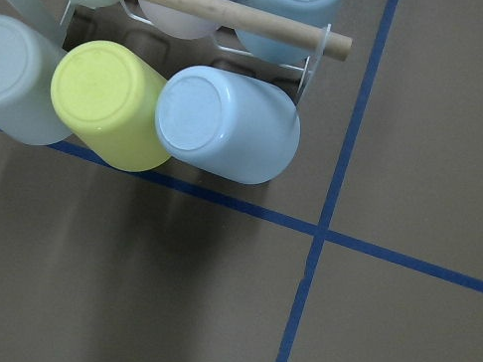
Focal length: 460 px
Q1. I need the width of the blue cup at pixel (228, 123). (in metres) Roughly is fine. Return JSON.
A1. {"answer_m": 0.06}

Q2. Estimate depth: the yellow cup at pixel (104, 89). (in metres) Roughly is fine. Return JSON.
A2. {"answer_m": 0.26}

